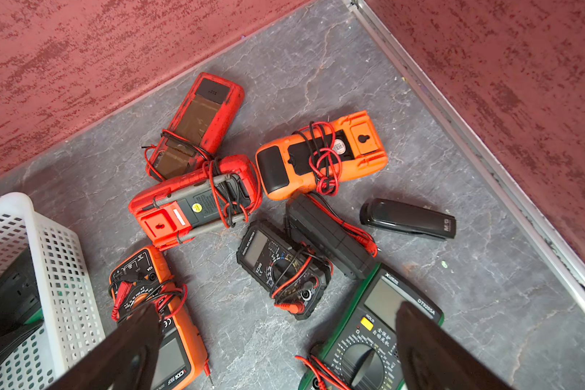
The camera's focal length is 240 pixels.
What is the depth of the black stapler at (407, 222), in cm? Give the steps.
Actual span ≈ 3.3 cm
Endpoints: (405, 233), (411, 205)
Apparent span = √((411 - 405)² + (233 - 205)²) = 29 px
Distance from the camera = focal length × actual span / apparent span = 240 × 3.3 / 29 = 27.3 cm
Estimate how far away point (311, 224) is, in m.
0.285
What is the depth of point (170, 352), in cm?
29.8
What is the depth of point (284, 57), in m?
0.435
